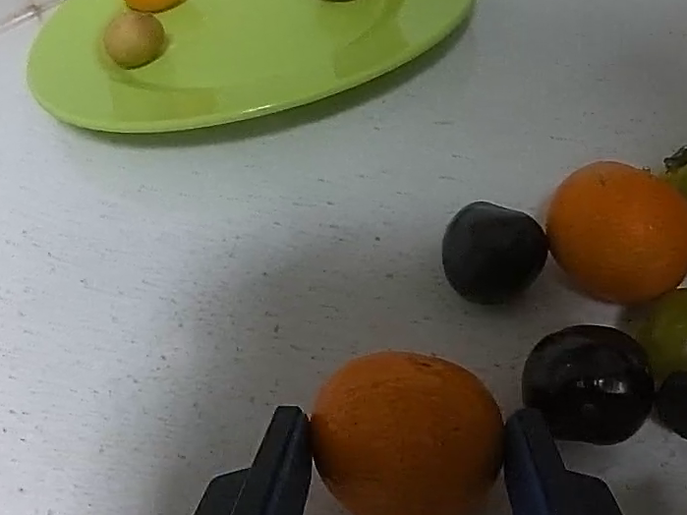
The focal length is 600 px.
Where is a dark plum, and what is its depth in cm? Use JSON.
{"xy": [586, 377], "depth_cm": 12.4}
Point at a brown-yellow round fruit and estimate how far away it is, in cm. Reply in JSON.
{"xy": [405, 430], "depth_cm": 10.5}
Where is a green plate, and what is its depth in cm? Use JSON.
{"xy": [253, 45], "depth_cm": 24.5}
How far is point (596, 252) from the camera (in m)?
0.140
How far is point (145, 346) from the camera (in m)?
0.160
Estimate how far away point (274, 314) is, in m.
0.166
